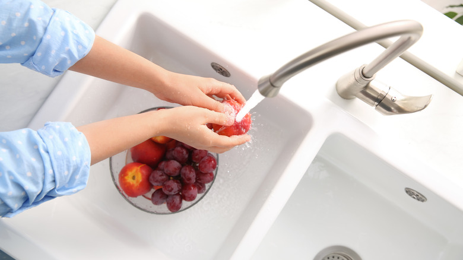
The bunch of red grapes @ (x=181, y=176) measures 10 centimeters across.
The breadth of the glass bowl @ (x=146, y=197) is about 21 centimeters.
